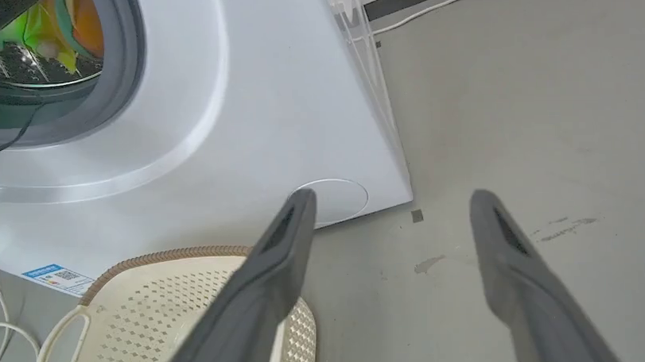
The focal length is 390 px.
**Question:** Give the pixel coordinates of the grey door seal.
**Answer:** (126, 32)

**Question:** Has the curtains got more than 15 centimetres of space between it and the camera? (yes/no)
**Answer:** Not in the image

